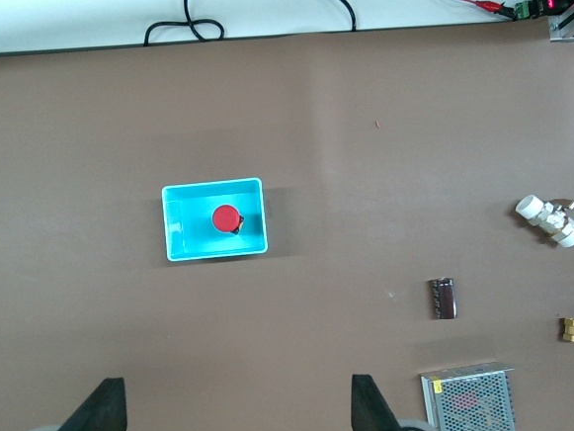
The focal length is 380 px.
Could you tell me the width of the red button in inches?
Somewhere near 1.7 inches.
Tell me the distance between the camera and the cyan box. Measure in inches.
Around 22.5 inches.
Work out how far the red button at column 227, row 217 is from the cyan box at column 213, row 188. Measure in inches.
I get 2.6 inches.
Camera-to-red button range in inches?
Estimated at 21.0 inches.
